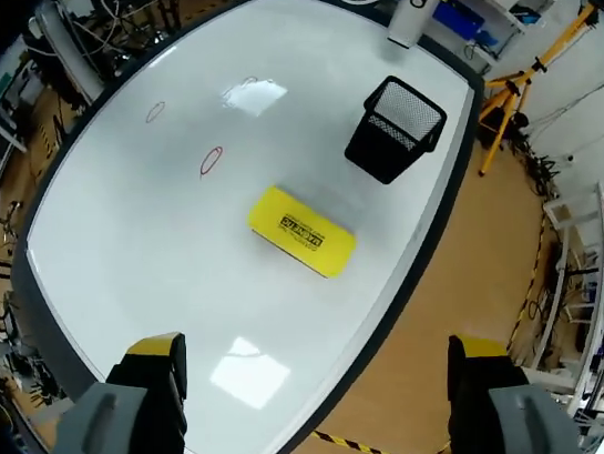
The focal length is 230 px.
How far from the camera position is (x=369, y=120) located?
7.96 inches

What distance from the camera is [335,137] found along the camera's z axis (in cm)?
29.2

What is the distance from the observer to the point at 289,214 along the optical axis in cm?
23.7

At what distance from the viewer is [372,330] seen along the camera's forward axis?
0.24 m

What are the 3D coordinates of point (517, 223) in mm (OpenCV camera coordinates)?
(1624, -50, 1213)

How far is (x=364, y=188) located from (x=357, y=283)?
0.12 metres

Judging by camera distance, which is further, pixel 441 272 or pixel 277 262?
pixel 441 272

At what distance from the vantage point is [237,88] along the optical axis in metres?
0.30

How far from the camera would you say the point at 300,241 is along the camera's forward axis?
23.1 centimetres

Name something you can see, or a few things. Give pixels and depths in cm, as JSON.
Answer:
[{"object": "eraser", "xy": [300, 233], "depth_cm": 23.3}]

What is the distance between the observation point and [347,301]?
24.7 centimetres

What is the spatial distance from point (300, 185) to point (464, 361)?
242mm

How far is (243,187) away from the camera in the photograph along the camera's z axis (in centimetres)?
26.7

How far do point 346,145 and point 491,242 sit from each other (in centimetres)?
146.7

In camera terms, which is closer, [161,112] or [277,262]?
[277,262]

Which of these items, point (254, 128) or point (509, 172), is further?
point (509, 172)

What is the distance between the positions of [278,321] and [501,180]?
192.0 centimetres

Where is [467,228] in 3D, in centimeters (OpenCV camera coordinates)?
(99.0, -0.4, 115.3)
